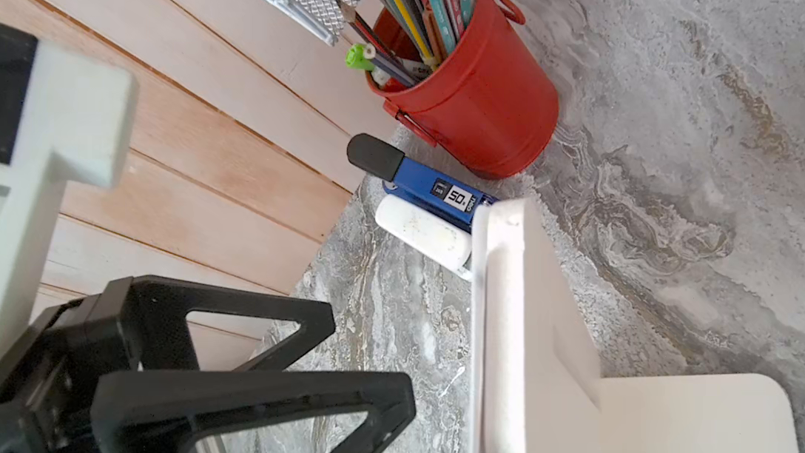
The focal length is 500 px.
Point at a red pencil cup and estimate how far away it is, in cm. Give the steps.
Pixel: (482, 108)
Edge pixels: (426, 140), (524, 46)
Size in pixels = √((524 - 426)² + (140 - 46)²) = 136 px
Actual size ≈ 8.8 cm
Depth = focal length · actual size / size in pixels = 500 · 8.8 / 136 = 32.4 cm
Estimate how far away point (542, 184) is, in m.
0.373
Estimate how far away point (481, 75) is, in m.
0.310
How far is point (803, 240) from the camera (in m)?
0.263
